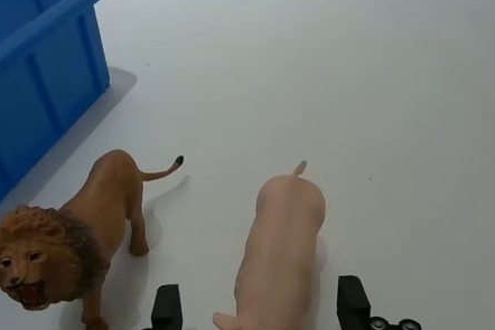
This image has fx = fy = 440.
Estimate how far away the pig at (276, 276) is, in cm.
16.4
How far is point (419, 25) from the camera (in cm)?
37.6
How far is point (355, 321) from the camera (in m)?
0.15
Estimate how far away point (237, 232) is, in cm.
22.5
